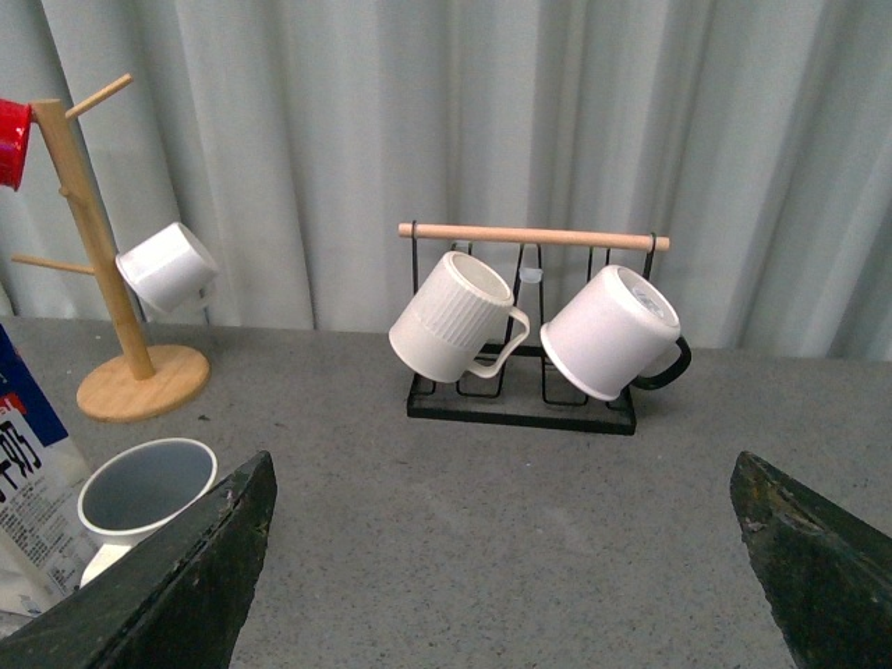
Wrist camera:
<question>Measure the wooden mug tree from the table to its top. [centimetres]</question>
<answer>I'd say 28.1 cm.</answer>
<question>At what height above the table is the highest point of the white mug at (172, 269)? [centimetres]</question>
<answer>Its top is 16.2 cm up.</answer>
